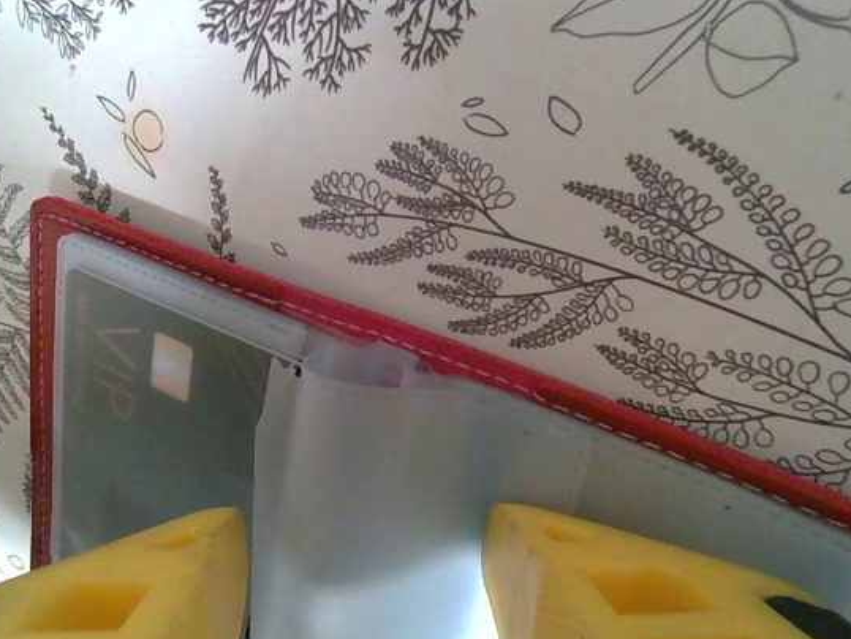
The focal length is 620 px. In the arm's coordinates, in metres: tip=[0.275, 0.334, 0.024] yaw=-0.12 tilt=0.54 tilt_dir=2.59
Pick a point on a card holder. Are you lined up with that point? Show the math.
Card holder: at (375, 449)
Where the gripper would land: (371, 533)
Gap right in the image ≈ 0.001 m
Gap up in the image ≈ 0.014 m
Image right, in the arm's axes = (cos(yaw), sin(yaw)) = (cos(-0.12), sin(-0.12)) = (0.993, -0.120)
Image up, in the arm's axes = (-sin(yaw), cos(yaw)) = (0.120, 0.993)
Move = gap right × image right + gap up × image up = 0.001 × (0.993, -0.120) + 0.014 × (0.120, 0.993) = (0.003, 0.014) m
Target = tip + move = (0.275, 0.334) + (0.003, 0.014) = (0.278, 0.348) m
Distance to move = √(0.003² + 0.014²) = 0.014 m
Lined up (within 0.02 m)? 0.014 < 0.02, so yes
